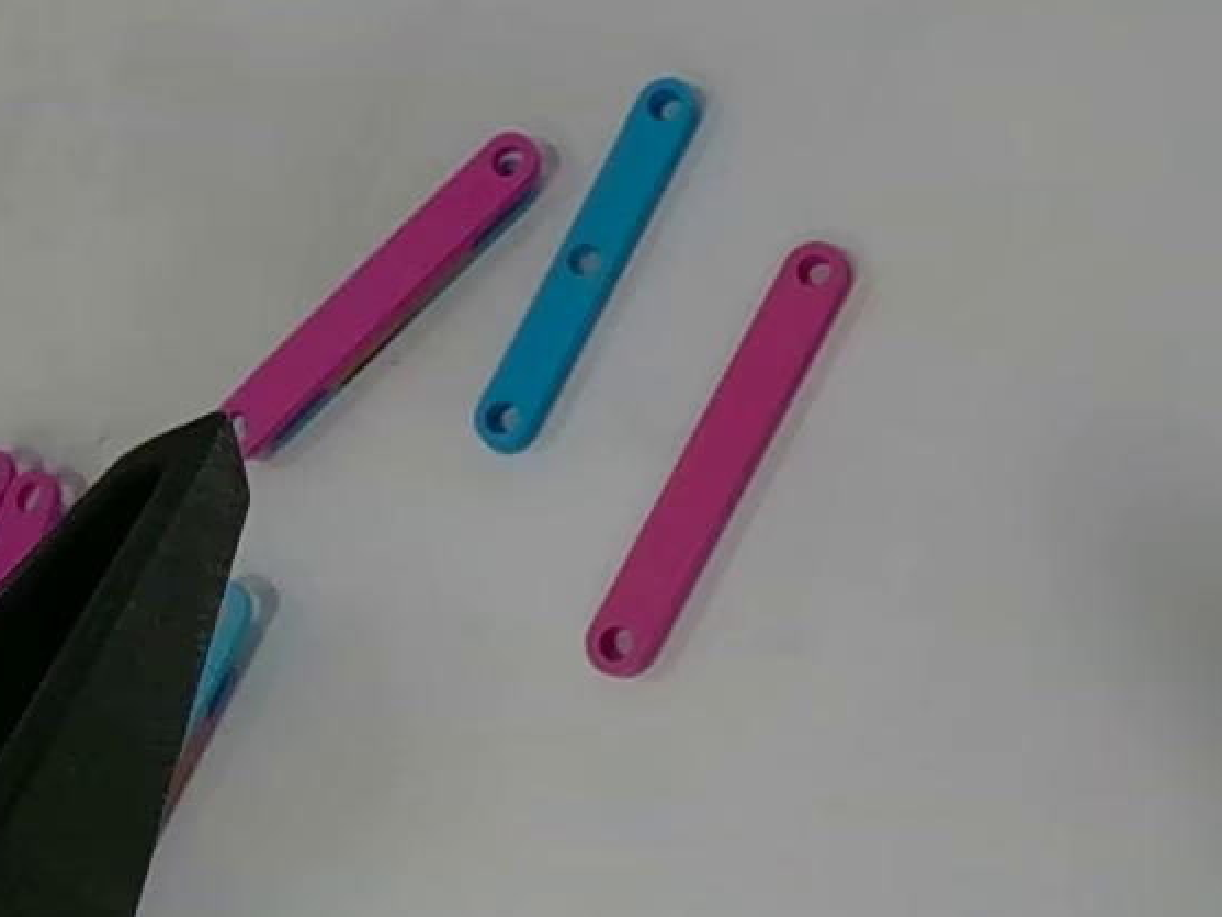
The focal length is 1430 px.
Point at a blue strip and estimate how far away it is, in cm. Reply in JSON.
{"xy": [665, 112], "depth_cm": 42.0}
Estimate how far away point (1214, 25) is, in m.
0.376
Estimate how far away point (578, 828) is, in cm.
37.5
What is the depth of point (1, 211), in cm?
49.3
